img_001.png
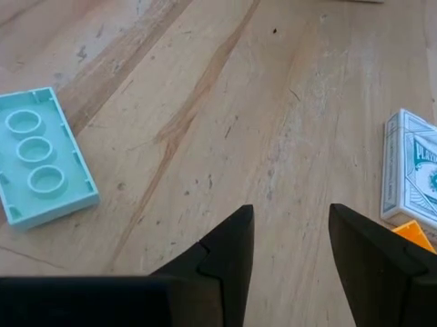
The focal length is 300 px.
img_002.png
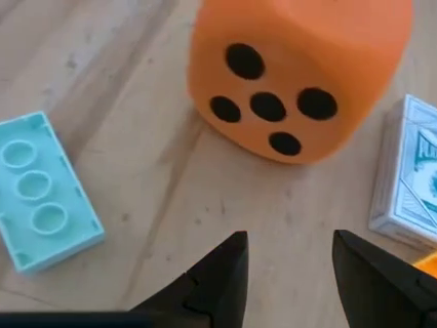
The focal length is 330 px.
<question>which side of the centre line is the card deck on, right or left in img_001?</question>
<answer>right</answer>
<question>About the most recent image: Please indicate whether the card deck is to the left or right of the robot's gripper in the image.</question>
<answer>right</answer>
